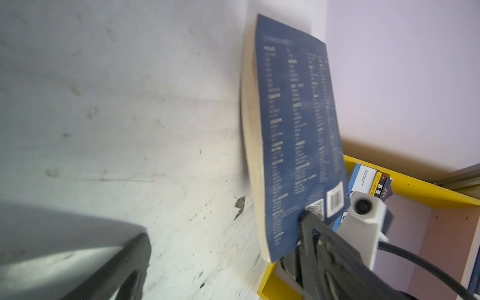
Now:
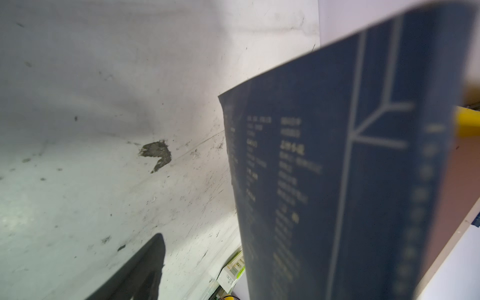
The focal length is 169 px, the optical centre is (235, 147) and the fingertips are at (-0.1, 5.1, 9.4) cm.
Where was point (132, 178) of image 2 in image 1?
[226, 223]
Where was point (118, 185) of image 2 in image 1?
[220, 227]
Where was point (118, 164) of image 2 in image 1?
[226, 212]
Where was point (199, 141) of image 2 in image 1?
[256, 198]
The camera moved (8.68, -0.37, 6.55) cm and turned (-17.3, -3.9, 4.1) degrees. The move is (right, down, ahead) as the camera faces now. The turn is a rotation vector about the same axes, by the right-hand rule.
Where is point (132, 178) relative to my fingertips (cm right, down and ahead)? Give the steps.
In image 1: (226, 223)
Lens distortion: small
Without the rotation = (226, 223) rotated by (17.3, 3.9, -4.1) degrees = (241, 168)
Shift in x = 241 - 132 = 109 px
Pixels from centre = 241 - 235 = 6 px
Depth = (focal length · move right - pixels from centre · move ahead) / shift = (169 · 8.68 - 6 · 6.55) / 109 = (1466.92 - 39.3) / 109 = 1427.62 / 109 = 13.1 cm
Right of the camera = (x - centre x) · depth / focal length = (132 - 235) · 13.1 / 169 = -8.0 cm
Down from the camera = (y - centre y) · depth / focal length = (178 - 147) · 13.1 / 169 = 2.4 cm
From the fingertips = (right, down, depth) - fingertips = (-8.0, 2.4, 13.1) - (-0.1, 5.1, 9.4) = (-7.9, -2.7, 3.7) cm
Between the fingers? no
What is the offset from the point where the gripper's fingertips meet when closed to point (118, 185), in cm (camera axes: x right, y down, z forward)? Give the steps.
In image 1: (220, 227)
Lens distortion: small
Without the rotation = (220, 227) rotated by (17.3, 3.9, -4.1) degrees = (236, 171)
Shift in x = 236 - 118 = 118 px
Pixels from centre = 236 - 235 = 1 px
Depth = (focal length · move right - pixels from centre · move ahead) / shift = (169 · 8.68 - 1 · 6.55) / 118 = (1466.92 - 6.55) / 118 = 1460.37 / 118 = 12.4 cm
Right of the camera ≈ -8.5 cm
Down from the camera ≈ 2.6 cm
From the fingertips = (right, down, depth) - fingertips = (-8.5, 2.6, 12.4) - (-0.1, 5.1, 9.4) = (-8.4, -2.5, 3.0) cm
Between the fingers? no
